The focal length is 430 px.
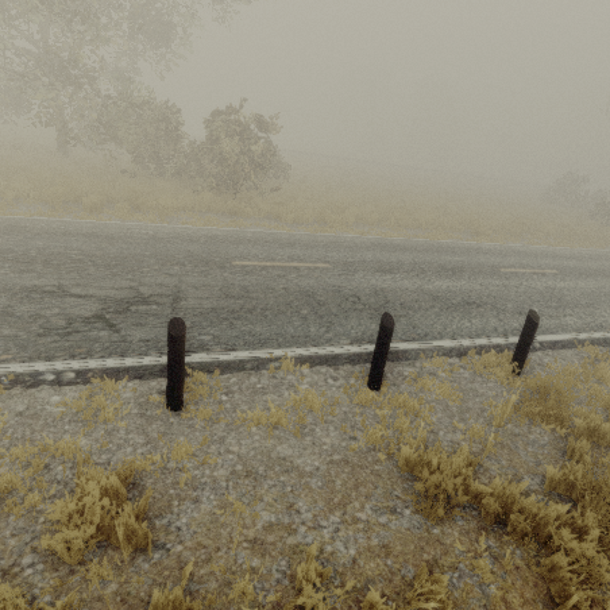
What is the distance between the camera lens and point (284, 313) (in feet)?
23.6

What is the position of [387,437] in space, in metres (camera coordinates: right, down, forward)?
(0.92, 1.46, 4.72)

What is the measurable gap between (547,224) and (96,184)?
64.7ft

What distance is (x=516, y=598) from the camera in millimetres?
3355

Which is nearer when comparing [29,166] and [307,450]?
[307,450]

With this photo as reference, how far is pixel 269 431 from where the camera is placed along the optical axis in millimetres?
4651

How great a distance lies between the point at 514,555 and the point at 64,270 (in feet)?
24.9

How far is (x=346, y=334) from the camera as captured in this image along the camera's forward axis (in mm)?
6874

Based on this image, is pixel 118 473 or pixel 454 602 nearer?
pixel 454 602

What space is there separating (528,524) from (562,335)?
5359 mm

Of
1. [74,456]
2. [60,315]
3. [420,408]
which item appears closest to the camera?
[74,456]

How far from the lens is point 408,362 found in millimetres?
6579

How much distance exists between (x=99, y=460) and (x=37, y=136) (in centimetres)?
2944

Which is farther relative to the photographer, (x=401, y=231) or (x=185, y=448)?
(x=401, y=231)

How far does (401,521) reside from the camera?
12.6 feet

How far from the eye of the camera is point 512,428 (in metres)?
5.36

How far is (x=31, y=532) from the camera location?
333 cm

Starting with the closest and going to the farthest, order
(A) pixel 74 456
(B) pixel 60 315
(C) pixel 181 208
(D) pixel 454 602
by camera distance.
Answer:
(D) pixel 454 602, (A) pixel 74 456, (B) pixel 60 315, (C) pixel 181 208

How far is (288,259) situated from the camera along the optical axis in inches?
391

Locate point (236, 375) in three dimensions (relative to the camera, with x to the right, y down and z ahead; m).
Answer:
(-0.87, 0.92, 5.62)

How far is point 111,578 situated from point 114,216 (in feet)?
37.3

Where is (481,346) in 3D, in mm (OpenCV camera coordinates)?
(3005, 700, 7249)

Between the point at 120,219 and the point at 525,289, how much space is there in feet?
36.1
